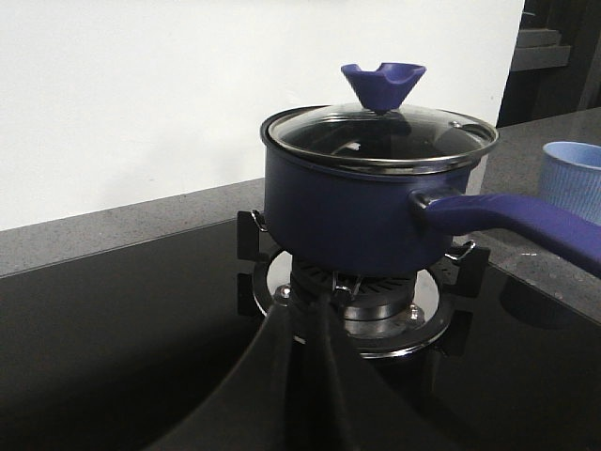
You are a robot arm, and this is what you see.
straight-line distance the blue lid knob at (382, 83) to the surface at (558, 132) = 77.7 cm
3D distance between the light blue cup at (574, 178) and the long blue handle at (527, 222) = 28.8 cm
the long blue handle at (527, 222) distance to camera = 22.7 cm
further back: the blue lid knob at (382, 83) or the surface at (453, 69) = the surface at (453, 69)
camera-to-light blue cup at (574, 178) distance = 46.3 cm
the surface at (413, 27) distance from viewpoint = 68.1 cm
